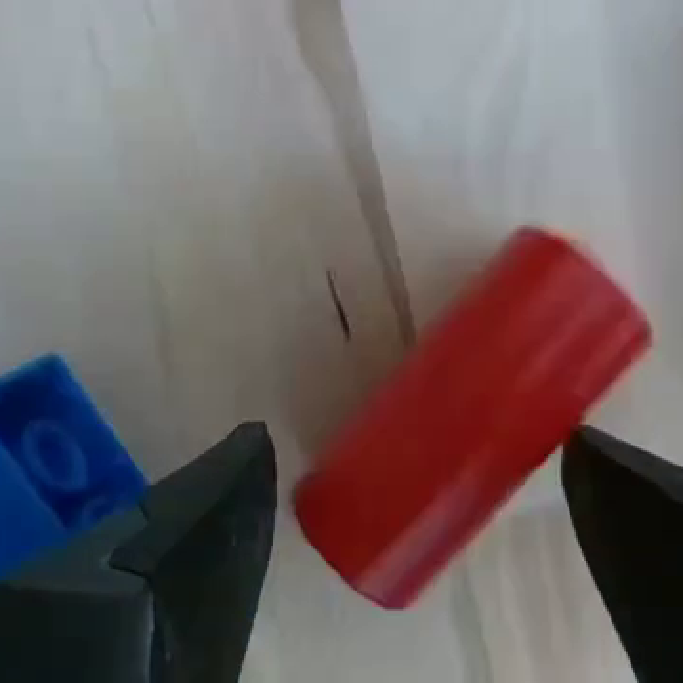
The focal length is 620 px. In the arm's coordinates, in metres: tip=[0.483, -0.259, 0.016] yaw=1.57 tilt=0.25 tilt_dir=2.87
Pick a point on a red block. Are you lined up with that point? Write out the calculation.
Red block: pixel (472, 439)
Spot straight below the gripper: (427, 450)
Offset right in the picture: about 0.004 m
Offset up in the picture: about 0.005 m
Picture right, in the arm's axes = (cos(yaw), sin(yaw)) = (cos(1.57), sin(1.57)) = (0.001, 1.000)
Picture up, in the arm's axes = (-sin(yaw), cos(yaw)) = (-1.000, 0.001)
Move = offset right * picture right + offset up * picture up = 0.004 * (0.001, 1.000) + 0.005 * (-1.000, 0.001) = (-0.005, 0.004) m
Target = tip + move = (0.483, -0.259) + (-0.005, 0.004) = (0.478, -0.255) m
Length of the move = sqrt((-0.005)^2 + 0.004^2) = 0.006 m
Lined up (within 0.02 m)? 0.006 < 0.02, so yes
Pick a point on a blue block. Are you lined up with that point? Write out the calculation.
Blue block: pixel (4, 464)
Spot straight below the gripper: (427, 450)
Offset right in the picture: about -0.064 m
Offset up in the picture: about 0.003 m
Picture right, in the arm's axes = (cos(yaw), sin(yaw)) = (cos(1.57), sin(1.57)) = (0.001, 1.000)
Picture up, in the arm's axes = (-sin(yaw), cos(yaw)) = (-1.000, 0.001)
Move = offset right * picture right + offset up * picture up = -0.064 * (0.001, 1.000) + 0.003 * (-1.000, 0.001) = (-0.003, -0.064) m
Target = tip + move = (0.483, -0.259) + (-0.003, -0.064) = (0.480, -0.323) m
Length of the move = sqrt((-0.003)^2 + (-0.064)^2) = 0.064 m
Lined up (within 0.02 m)? 0.064 >= 0.02, so no
